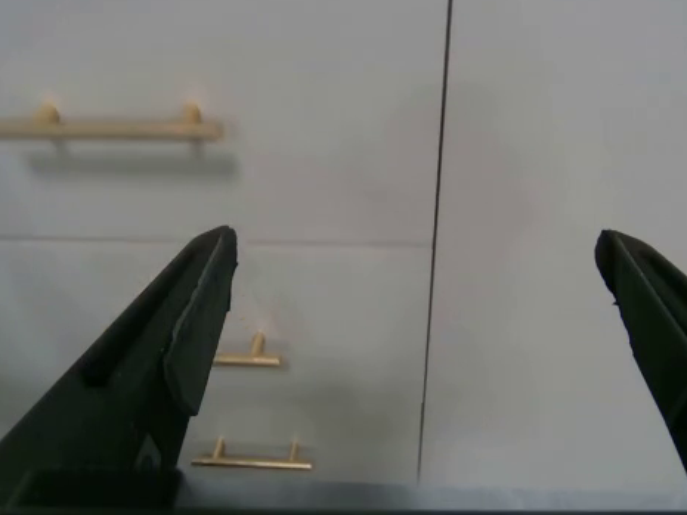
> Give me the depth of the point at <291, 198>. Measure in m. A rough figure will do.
About 0.33 meters from the camera.
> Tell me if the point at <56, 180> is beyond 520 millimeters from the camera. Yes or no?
no
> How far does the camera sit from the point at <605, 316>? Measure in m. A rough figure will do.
0.40 meters.
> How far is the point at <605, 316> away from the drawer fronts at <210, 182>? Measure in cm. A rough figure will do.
Looks like 33 centimeters.
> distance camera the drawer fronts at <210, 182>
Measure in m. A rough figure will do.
It's about 0.32 meters away.
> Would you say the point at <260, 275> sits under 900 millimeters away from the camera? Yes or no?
yes
